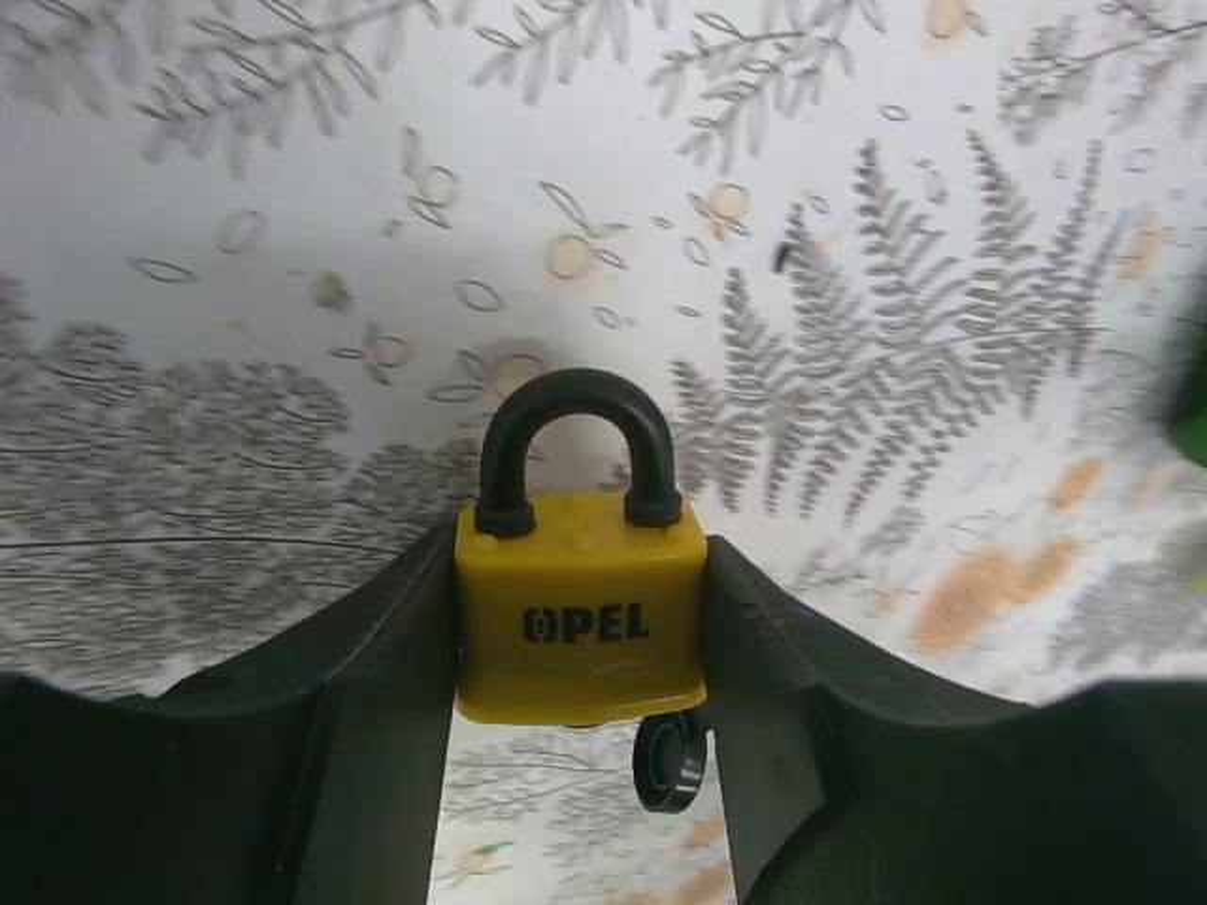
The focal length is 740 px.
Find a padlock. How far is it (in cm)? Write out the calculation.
Pixel: (579, 583)
Edges: (457, 546), (706, 546)
Span in pixels = 706 - 457 = 249 px
Physical span ≈ 4.1 cm
Depth = focal length × physical span / span in pixels = 740 × 4.1 / 249 = 12.2 cm
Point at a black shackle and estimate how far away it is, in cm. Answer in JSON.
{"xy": [576, 391], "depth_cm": 11.5}
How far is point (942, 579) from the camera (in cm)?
24.2
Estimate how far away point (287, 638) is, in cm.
9.1
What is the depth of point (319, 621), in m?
0.097
